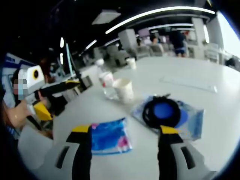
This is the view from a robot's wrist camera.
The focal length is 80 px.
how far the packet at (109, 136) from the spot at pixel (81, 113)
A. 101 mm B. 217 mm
B. 217 mm
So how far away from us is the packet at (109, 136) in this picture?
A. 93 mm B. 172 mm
B. 172 mm
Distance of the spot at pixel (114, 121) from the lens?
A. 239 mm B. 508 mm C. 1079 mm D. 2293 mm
A. 239 mm
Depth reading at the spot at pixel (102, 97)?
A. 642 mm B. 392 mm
B. 392 mm
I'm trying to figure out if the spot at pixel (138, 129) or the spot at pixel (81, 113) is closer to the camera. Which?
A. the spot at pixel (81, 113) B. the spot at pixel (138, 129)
B. the spot at pixel (138, 129)
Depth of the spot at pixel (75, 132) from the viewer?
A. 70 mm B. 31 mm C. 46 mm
A. 70 mm
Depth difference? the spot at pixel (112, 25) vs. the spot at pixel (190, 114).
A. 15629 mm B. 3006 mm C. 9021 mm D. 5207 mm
B. 3006 mm
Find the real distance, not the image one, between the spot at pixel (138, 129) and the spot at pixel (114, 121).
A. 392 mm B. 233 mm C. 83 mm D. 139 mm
C. 83 mm
